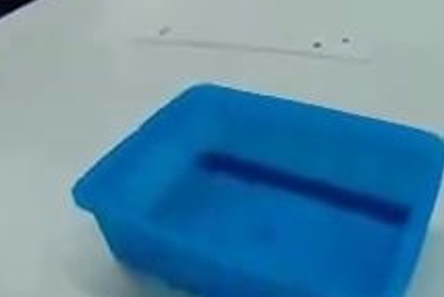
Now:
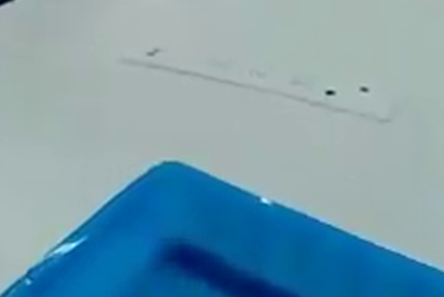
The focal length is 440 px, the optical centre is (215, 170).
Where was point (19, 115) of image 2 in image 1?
[54, 90]
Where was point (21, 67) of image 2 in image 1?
[46, 56]
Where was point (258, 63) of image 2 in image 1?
[254, 31]
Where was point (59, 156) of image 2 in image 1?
[96, 113]
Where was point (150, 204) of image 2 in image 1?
[185, 119]
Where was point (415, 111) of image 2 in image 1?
[390, 53]
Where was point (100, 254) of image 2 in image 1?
[151, 155]
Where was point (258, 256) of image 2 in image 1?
[271, 148]
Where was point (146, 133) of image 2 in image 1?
[168, 89]
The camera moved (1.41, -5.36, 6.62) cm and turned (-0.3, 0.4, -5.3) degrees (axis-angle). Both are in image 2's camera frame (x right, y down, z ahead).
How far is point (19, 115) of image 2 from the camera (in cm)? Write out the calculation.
Same point in image 1: (54, 90)
Lens distortion: too large to triangulate
Estimated depth ≈ 38.2 cm
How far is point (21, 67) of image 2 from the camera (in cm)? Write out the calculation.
Same point in image 1: (46, 56)
Lens distortion: too large to triangulate
Estimated depth ≈ 47.0 cm
